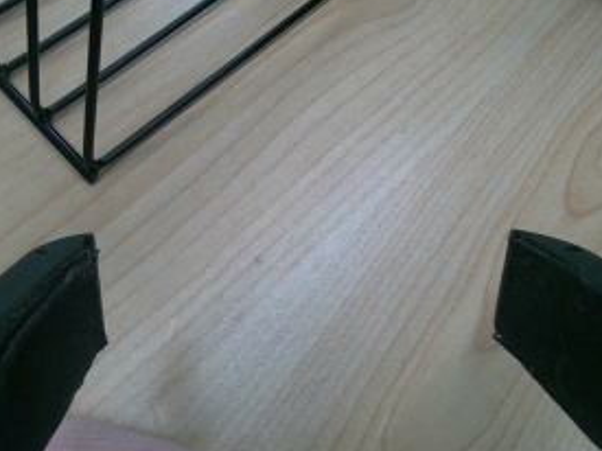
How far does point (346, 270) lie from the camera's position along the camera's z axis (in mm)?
150

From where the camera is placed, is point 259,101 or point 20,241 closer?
point 20,241

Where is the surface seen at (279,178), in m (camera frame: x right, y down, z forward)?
(-0.008, -0.016, 0.163)

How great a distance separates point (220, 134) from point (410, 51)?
0.270ft

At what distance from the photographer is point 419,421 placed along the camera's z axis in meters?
0.13

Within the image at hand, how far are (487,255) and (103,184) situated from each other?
128mm

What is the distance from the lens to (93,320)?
0.279ft

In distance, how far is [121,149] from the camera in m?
0.16

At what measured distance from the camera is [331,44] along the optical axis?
19.0cm

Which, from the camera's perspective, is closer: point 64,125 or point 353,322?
point 353,322

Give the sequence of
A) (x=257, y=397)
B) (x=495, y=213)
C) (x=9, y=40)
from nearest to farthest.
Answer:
(x=257, y=397) < (x=495, y=213) < (x=9, y=40)

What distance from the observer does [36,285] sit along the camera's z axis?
7.0cm

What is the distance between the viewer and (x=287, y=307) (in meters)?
0.14

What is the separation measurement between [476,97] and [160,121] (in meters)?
0.12

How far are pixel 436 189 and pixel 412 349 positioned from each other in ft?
0.18

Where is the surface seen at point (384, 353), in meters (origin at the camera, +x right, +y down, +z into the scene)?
(0.023, 0.037, 0.140)

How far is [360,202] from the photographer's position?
0.16 meters

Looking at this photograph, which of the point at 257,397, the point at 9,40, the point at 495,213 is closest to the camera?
the point at 257,397

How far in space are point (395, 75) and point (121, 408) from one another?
0.15m

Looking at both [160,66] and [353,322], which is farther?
[160,66]

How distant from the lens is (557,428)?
0.13 metres

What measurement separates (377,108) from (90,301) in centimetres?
12.8

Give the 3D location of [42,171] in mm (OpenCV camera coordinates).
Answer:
(-91, -19, 159)
